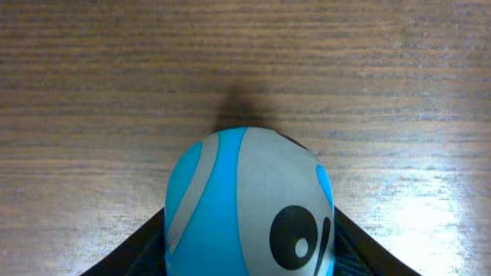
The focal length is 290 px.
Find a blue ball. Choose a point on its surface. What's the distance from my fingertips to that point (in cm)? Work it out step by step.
Where the fingertips would meet: pixel (249, 219), depth ≈ 9.5 cm
Blue ball: pixel (249, 206), depth ≈ 6.8 cm
Forward = object depth - fingertip depth = 6.8 - 9.5 = -2.7 cm
Right of the fingertips ≈ 0.0 cm
Down from the fingertips ≈ -1.3 cm
Total distance = sqrt(forward^2 + right^2 + down^2) = sqrt((-2.7)^2 + 0.0^2 + (-1.3)^2) = 3.0 cm
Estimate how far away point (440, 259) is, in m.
0.13
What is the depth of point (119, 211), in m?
0.13
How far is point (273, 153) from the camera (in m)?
0.08
